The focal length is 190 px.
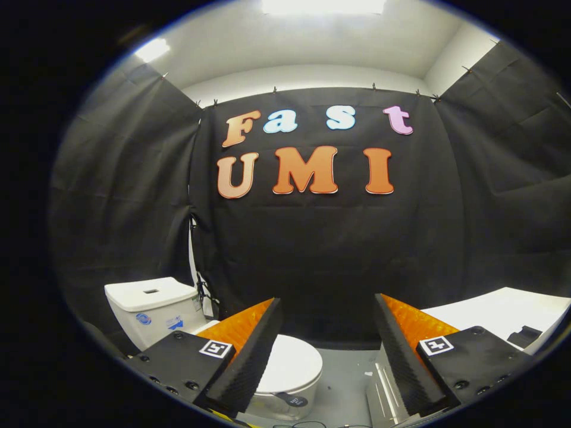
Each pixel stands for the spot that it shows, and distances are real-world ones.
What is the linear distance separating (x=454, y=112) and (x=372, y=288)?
5.493ft

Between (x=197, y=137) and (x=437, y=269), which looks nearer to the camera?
(x=437, y=269)

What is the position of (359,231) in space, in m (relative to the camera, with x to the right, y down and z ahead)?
(0.432, 0.118, 1.082)

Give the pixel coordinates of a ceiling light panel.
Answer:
(323, 6)

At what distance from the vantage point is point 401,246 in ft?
3.314

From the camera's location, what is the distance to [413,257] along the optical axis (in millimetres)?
981

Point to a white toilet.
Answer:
(294, 368)

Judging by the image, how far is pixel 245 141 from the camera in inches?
55.69

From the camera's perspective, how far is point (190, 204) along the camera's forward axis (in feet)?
4.984

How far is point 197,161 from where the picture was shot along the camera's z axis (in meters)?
1.513

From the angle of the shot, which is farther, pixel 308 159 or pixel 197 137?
pixel 197 137

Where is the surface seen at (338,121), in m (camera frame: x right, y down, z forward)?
(0.330, -0.748, 1.186)

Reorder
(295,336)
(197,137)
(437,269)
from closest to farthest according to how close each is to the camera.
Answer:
(437,269)
(295,336)
(197,137)

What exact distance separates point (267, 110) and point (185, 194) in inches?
40.26

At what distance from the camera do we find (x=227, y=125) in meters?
1.475

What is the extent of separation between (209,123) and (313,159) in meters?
1.125

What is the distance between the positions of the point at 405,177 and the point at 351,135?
18.78 inches

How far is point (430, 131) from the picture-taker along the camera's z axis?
994 mm

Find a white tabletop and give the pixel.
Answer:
[496, 312]

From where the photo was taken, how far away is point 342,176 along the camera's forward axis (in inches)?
44.95
